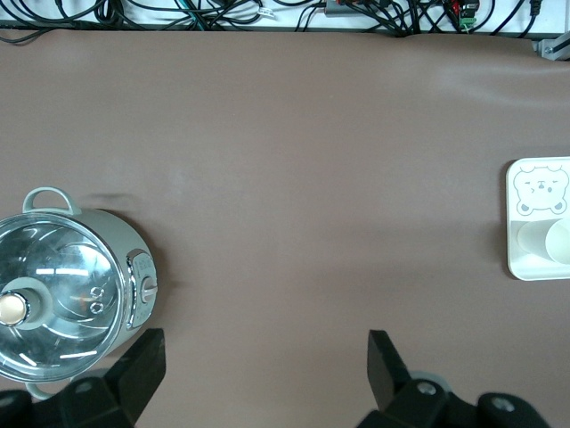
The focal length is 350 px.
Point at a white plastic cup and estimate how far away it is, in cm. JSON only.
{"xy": [545, 238], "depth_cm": 54.2}
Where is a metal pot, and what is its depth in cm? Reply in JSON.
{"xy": [77, 272], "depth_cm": 55.1}
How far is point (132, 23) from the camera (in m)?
0.60
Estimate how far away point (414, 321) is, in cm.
62.8
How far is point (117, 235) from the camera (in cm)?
53.0
